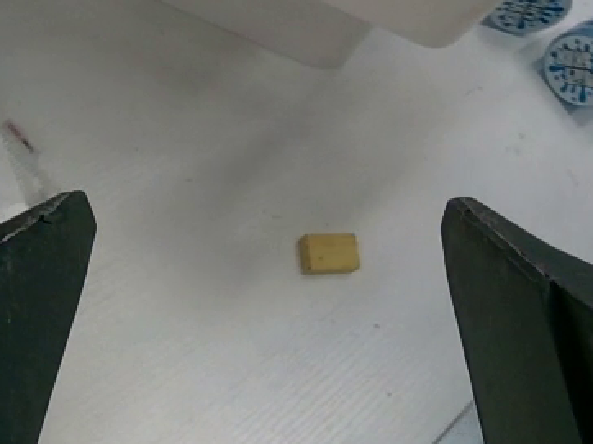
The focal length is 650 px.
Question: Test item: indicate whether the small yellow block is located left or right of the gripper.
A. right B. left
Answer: A

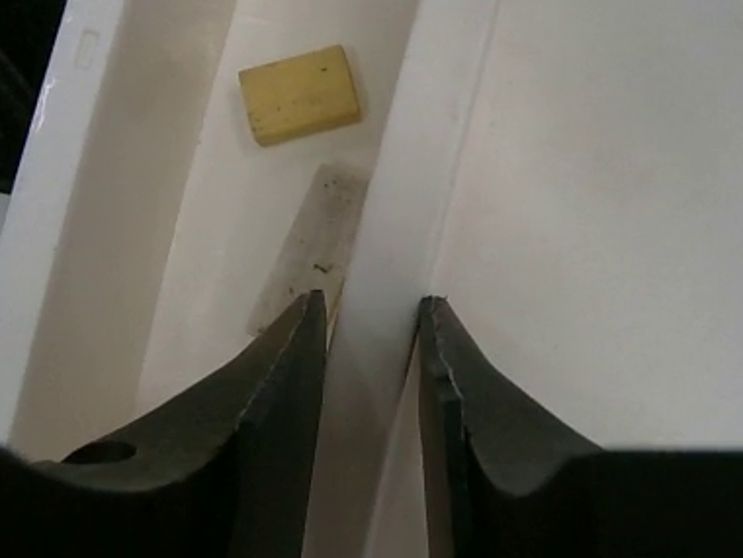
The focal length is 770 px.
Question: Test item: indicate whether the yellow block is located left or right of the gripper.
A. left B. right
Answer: A

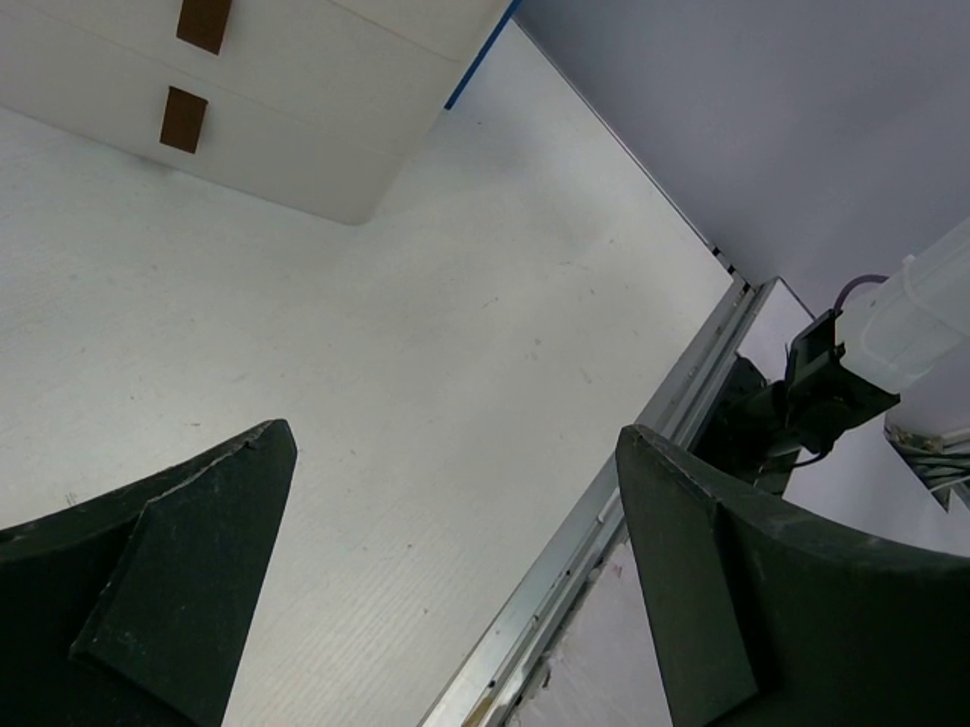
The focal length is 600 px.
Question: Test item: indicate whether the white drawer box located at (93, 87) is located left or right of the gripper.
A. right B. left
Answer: B

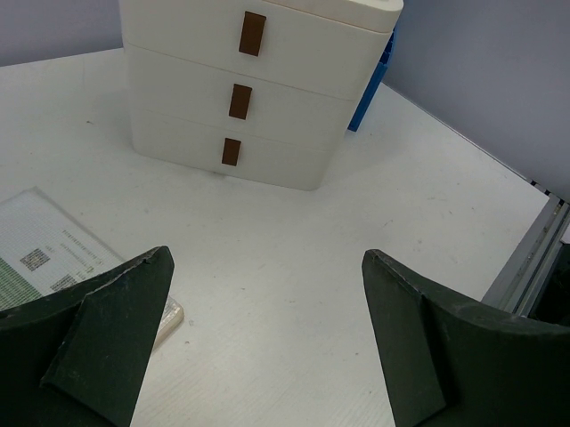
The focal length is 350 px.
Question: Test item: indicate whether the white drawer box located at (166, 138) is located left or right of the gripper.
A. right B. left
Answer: B

